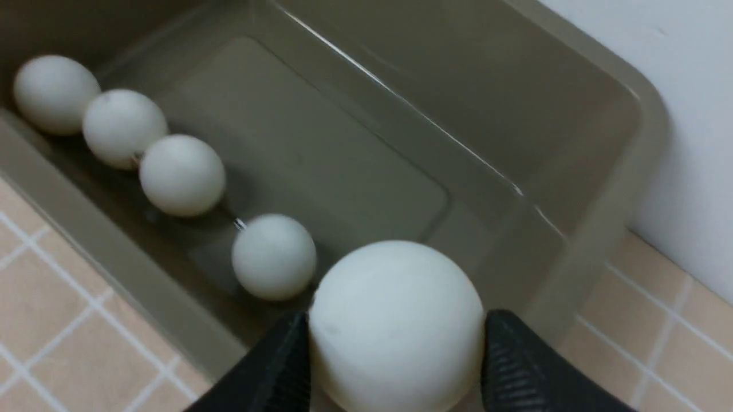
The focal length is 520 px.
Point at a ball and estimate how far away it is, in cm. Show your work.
Position in the image: (395, 316)
Edges: (309, 326), (483, 326)
Apparent size = 483 - 309 = 174 px
Actual size ≈ 3.6 cm
Depth = focal length · actual size / apparent size = 520 · 3.6 / 174 = 10.8 cm
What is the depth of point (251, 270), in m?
0.229
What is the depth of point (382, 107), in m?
0.325
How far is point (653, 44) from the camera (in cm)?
24.0
